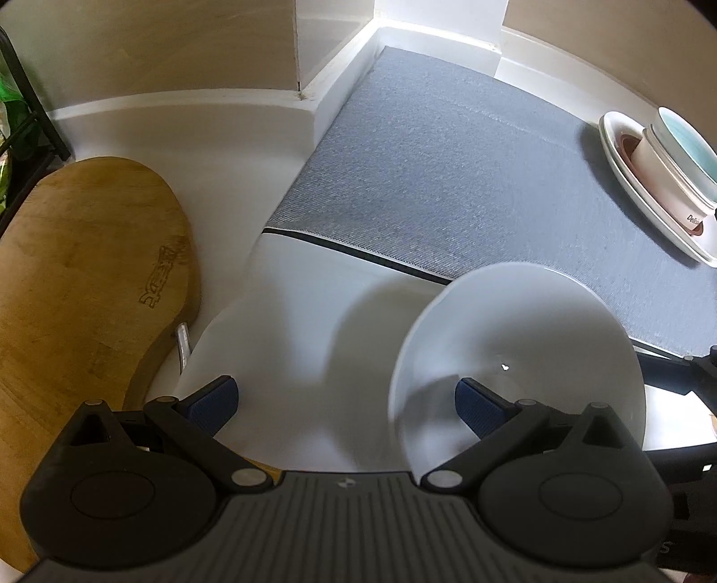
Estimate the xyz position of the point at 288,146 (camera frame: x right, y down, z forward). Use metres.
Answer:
(-0.044, -0.109, 0.218)

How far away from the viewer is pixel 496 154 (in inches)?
9.65

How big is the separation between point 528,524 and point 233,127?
10.39 inches

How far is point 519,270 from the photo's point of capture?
4.84 inches

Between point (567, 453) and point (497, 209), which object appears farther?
point (497, 209)

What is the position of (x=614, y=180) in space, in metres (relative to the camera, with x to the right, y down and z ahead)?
(0.278, -0.126, 0.252)

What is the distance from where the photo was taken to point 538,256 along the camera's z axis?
0.204 metres

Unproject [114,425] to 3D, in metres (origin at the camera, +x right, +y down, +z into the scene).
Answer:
(-0.064, 0.034, 0.069)

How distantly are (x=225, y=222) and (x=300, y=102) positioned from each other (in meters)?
0.094

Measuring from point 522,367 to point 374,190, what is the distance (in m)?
0.143

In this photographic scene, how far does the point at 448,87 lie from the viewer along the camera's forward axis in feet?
0.916

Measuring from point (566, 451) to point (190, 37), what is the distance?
281 millimetres

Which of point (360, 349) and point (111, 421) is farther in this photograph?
point (360, 349)

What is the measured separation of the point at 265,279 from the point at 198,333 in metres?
0.048

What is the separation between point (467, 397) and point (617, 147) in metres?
0.341

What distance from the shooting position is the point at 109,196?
7.87 inches

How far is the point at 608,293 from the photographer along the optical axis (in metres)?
0.194

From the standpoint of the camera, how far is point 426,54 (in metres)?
0.306

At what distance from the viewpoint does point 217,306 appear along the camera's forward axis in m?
0.180

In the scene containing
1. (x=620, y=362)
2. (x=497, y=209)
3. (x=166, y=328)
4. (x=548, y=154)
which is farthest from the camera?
(x=548, y=154)

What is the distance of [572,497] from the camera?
45mm

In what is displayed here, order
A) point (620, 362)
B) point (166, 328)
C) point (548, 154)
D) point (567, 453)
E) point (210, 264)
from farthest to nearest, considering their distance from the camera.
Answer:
point (548, 154), point (210, 264), point (166, 328), point (620, 362), point (567, 453)

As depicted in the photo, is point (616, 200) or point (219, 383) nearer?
point (219, 383)
